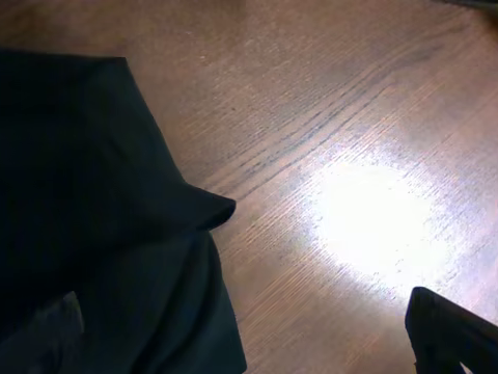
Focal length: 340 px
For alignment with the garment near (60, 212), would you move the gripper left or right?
left
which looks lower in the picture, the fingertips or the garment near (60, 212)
the fingertips
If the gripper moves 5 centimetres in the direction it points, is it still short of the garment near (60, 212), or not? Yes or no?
yes
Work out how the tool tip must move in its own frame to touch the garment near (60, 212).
left by 11.2 centimetres / down by 3.1 centimetres / forward by 10.4 centimetres
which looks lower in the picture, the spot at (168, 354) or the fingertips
the spot at (168, 354)
